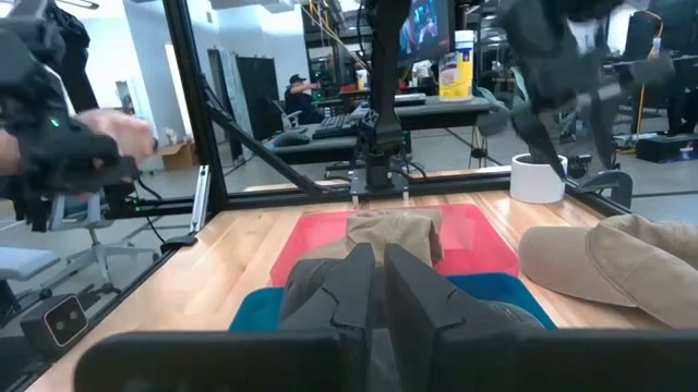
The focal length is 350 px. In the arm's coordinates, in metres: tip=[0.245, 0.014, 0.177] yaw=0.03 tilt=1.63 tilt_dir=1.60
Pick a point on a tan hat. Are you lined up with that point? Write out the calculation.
Tan hat: at (622, 262)
Spot straight below the gripper: below the image
Offset right in the image ≈ 0.260 m
Offset up in the image ≈ 0.225 m
Image right, in the arm's axes = (cos(yaw), sin(yaw)) = (cos(0.03), sin(0.03)) = (1.000, 0.030)
Image up, in the arm's axes = (-sin(yaw), cos(yaw)) = (-0.030, 1.000)
Move = offset right * image right + offset up * image up = 0.260 * (1.000, 0.030) + 0.225 * (-0.030, 1.000) = (0.253, 0.233) m
Target = tip + move = (0.245, 0.014) + (0.253, 0.233) = (0.498, 0.247) m
Distance to move = sqrt(0.253^2 + 0.233^2) = 0.344 m
Lined up (within 0.02 m)? 0.344 >= 0.02, so no
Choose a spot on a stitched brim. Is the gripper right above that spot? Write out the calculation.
Stitched brim: at (558, 267)
Spot straight below the gripper: below the image
Offset right in the image ≈ 0.221 m
Offset up in the image ≈ 0.267 m
Image right, in the arm's axes = (cos(yaw), sin(yaw)) = (cos(0.03), sin(0.03)) = (1.000, 0.030)
Image up, in the arm's axes = (-sin(yaw), cos(yaw)) = (-0.030, 1.000)
Move = offset right * image right + offset up * image up = 0.221 * (1.000, 0.030) + 0.267 * (-0.030, 1.000) = (0.213, 0.274) m
Target = tip + move = (0.245, 0.014) + (0.213, 0.274) = (0.458, 0.288) m
Distance to move = sqrt(0.213^2 + 0.274^2) = 0.347 m
Lined up (within 0.02 m)? 0.347 >= 0.02, so no
